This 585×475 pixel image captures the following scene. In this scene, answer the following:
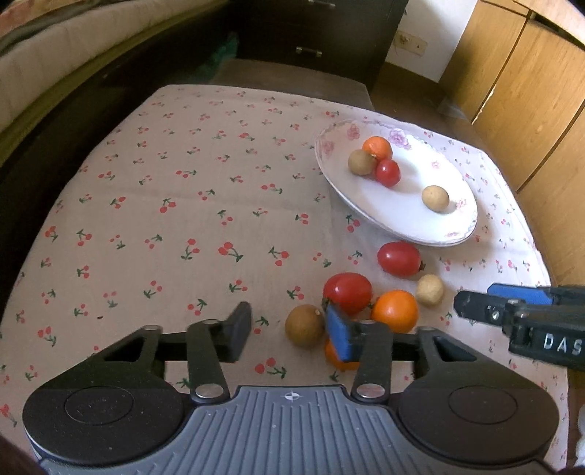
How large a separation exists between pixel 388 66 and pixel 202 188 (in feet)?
4.404

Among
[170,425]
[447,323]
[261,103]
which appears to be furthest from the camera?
[261,103]

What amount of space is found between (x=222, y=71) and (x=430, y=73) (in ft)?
4.156

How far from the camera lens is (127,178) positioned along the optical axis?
0.217 metres

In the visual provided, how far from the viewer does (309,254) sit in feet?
0.705

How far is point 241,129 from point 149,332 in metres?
0.266

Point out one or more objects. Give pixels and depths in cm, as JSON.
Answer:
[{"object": "brown longan", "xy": [304, 325], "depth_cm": 16.2}, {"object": "pale longan", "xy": [431, 289], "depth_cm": 19.5}, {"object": "white flowered plate", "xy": [402, 208], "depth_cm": 26.0}]

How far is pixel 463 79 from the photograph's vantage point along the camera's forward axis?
913 millimetres

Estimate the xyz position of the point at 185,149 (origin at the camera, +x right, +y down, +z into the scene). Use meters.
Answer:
(-0.109, -0.101, 0.255)

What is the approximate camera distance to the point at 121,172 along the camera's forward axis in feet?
0.719

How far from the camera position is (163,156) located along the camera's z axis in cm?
24.4

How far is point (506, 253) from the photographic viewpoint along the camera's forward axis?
265mm

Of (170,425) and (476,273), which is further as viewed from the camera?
(476,273)

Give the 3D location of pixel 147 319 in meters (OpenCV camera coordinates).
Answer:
(-0.094, 0.047, 0.159)

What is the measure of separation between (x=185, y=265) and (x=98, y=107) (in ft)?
0.806

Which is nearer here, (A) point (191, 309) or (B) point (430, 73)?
(A) point (191, 309)

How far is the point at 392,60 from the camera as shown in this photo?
42.61 inches

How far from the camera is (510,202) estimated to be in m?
0.329
